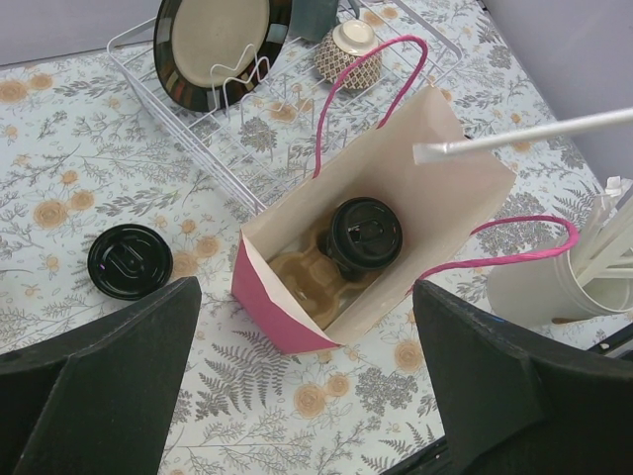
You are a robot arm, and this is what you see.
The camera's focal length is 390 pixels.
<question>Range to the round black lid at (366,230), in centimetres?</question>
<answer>44.7</answer>
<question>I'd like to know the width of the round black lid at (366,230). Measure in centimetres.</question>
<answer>8.3</answer>
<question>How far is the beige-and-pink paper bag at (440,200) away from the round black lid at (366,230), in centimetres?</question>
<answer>8.8</answer>
